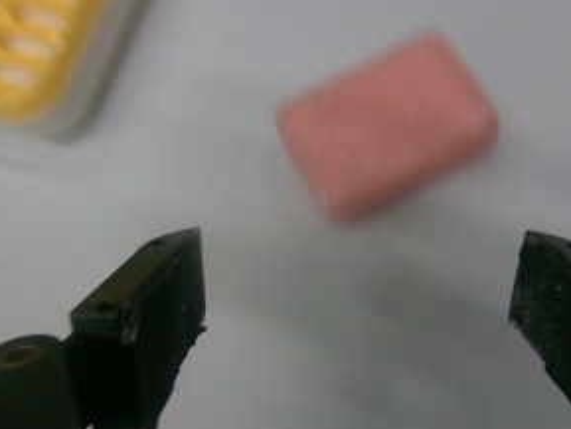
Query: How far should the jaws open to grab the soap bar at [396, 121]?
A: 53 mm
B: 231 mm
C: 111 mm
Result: A
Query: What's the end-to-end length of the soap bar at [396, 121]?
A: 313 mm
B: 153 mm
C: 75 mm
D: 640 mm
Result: C
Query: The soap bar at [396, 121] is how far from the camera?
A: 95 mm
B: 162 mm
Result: B
